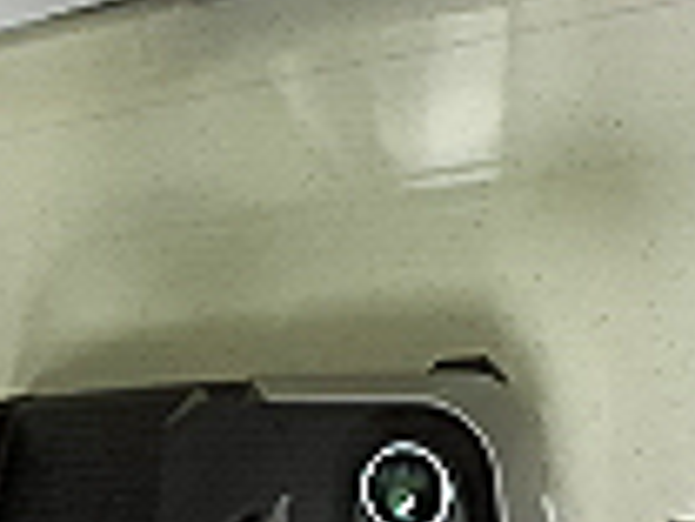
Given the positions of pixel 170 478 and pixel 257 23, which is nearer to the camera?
pixel 170 478

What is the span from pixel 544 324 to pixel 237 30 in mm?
536

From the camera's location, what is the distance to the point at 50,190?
0.847m

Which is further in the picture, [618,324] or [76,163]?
[76,163]

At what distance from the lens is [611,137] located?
0.627 metres

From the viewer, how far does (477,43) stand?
2.269 feet

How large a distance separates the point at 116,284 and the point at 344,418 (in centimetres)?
51.2

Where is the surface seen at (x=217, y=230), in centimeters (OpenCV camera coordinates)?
(-16.0, -3.7, 75.6)

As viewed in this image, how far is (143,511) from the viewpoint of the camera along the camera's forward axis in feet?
1.447

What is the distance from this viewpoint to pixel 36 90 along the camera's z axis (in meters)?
0.886

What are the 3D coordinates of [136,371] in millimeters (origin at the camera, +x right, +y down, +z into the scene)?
(-257, 136, 753)

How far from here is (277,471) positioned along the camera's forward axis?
37.7cm

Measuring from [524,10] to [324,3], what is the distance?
24.7 cm

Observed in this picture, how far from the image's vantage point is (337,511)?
0.354 metres

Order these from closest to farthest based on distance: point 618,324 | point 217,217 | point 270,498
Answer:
point 270,498
point 618,324
point 217,217

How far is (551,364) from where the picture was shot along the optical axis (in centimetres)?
59.3

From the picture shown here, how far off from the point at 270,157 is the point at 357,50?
6.61 inches

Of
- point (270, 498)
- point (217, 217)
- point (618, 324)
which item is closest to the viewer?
point (270, 498)

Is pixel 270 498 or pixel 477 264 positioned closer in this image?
pixel 270 498

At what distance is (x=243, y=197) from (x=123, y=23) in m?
0.329

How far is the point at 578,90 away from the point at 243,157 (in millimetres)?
401

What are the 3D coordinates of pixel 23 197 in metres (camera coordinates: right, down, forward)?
(-0.447, -0.088, 0.860)

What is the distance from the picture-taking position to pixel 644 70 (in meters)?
0.629
